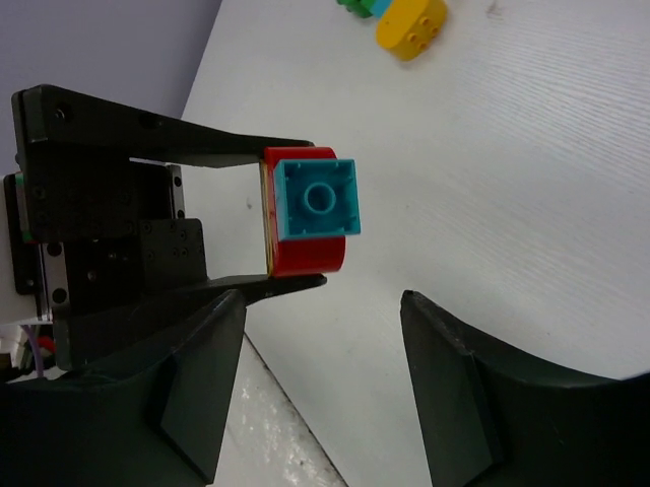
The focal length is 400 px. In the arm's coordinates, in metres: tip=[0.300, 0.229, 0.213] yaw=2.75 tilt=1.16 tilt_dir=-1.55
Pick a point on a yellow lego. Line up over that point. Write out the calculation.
Yellow lego: pixel (411, 22)
Spot straight below the gripper: (514, 297)
Gap right in the picture ≈ -0.056 m
Gap up in the picture ≈ 0.239 m
Picture right, in the arm's axes = (cos(yaw), sin(yaw)) = (cos(2.75), sin(2.75)) = (-0.924, 0.382)
Picture up, in the arm's axes = (-sin(yaw), cos(yaw)) = (-0.382, -0.924)
Move = gap right × picture right + gap up × picture up = -0.056 × (-0.924, 0.382) + 0.239 × (-0.382, -0.924) = (-0.040, -0.242) m
Target = tip + move = (0.300, 0.229) + (-0.040, -0.242) = (0.260, -0.013) m
Distance to move = √((-0.040)² + (-0.242)²) = 0.245 m
Lined up to begin with (within 0.02 m)? 0.245 ≥ 0.02, so no
